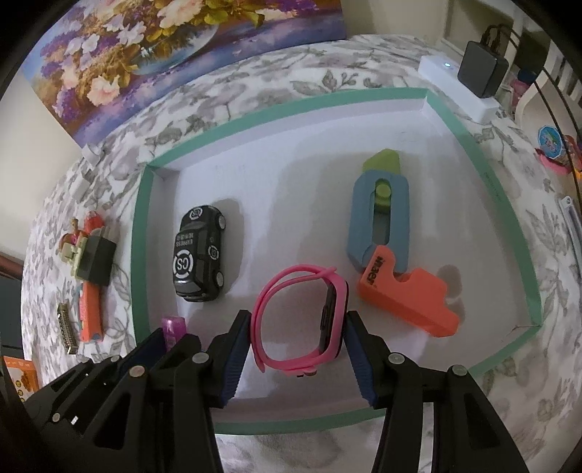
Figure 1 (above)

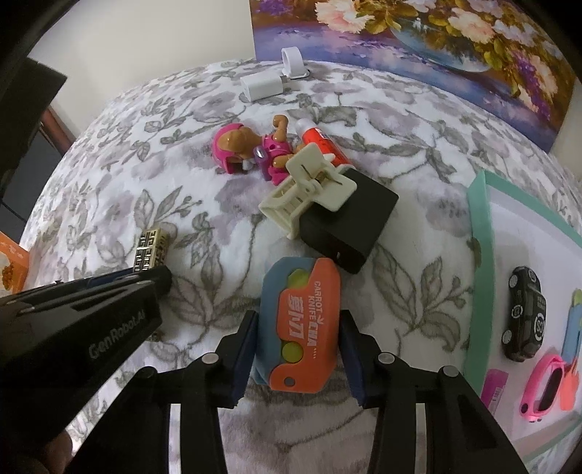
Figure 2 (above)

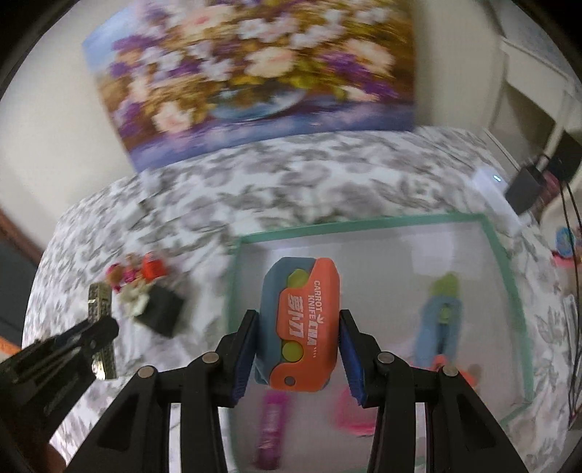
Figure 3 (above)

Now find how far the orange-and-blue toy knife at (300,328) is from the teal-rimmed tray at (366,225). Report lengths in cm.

14.7

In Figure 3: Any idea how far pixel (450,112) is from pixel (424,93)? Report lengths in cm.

8.6

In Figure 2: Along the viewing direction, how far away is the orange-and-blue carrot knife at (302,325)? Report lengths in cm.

10.2

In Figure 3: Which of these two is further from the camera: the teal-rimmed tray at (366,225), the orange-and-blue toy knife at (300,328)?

teal-rimmed tray

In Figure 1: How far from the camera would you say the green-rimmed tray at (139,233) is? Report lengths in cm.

15.8

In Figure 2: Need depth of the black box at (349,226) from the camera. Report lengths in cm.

11.3

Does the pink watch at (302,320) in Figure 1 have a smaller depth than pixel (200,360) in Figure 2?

No

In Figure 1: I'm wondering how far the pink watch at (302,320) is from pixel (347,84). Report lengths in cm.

24.8

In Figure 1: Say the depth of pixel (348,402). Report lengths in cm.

12.0

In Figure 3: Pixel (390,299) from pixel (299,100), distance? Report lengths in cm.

32.9

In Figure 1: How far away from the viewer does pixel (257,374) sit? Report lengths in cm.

13.5

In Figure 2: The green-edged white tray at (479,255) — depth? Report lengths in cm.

11.8

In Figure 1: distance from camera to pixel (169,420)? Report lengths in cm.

6.3

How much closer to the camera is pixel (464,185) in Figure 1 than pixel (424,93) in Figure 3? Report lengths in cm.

18.5

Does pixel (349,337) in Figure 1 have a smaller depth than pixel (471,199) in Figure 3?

Yes

